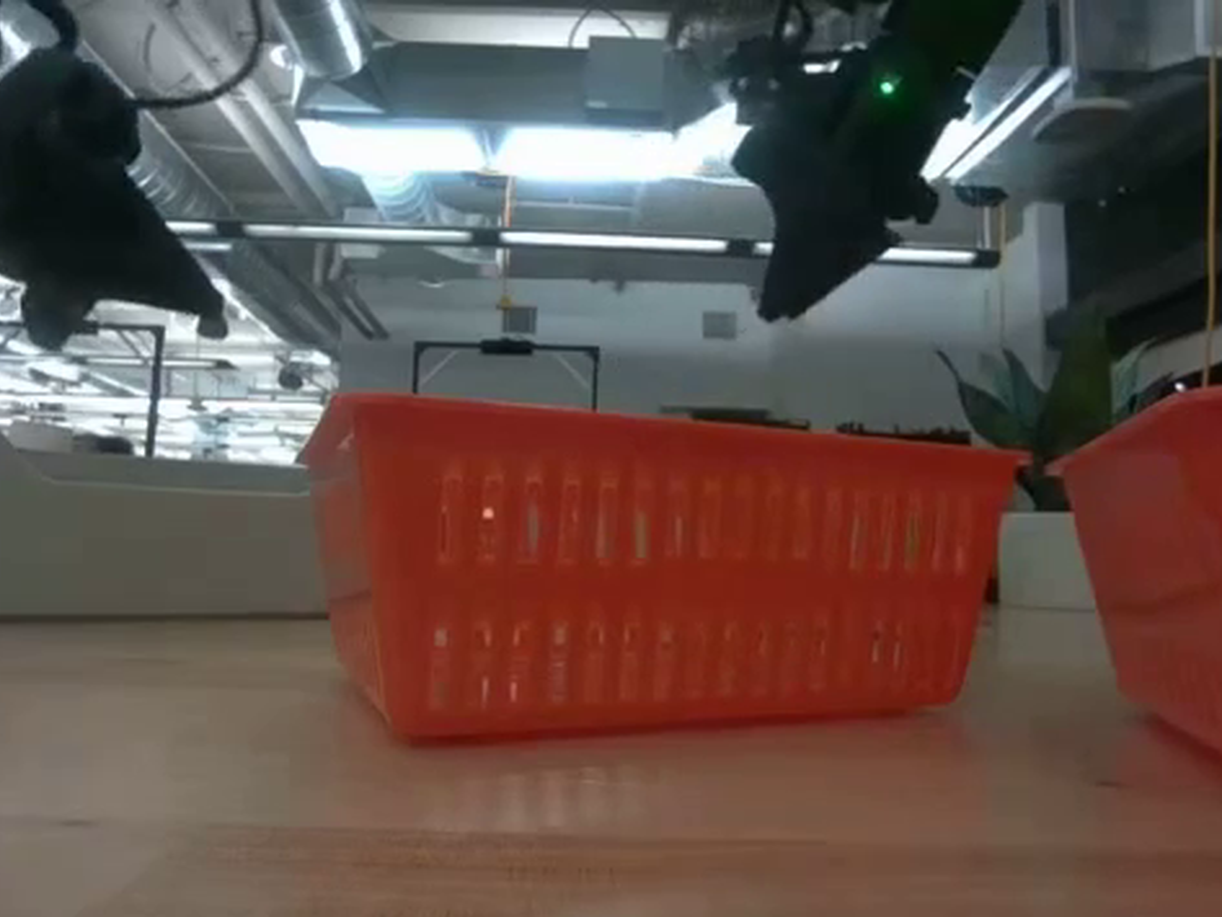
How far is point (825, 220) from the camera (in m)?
0.389
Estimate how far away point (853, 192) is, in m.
0.382
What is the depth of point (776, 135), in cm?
39.3
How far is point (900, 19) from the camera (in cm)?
41.3
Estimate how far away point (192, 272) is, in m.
0.426
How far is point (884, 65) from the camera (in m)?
0.419
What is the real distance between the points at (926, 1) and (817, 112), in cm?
6.7
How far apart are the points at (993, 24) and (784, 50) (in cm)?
9.8
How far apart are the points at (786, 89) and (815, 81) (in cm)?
1.7
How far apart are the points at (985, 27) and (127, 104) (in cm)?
43.3
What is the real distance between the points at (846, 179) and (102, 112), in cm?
37.1
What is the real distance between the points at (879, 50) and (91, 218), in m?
0.395
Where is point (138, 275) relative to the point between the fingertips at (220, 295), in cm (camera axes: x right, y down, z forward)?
-2.8, -0.4, -2.8
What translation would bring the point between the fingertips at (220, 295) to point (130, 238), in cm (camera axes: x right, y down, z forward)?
-3.3, -2.3, -2.6
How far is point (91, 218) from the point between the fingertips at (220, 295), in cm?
6.6
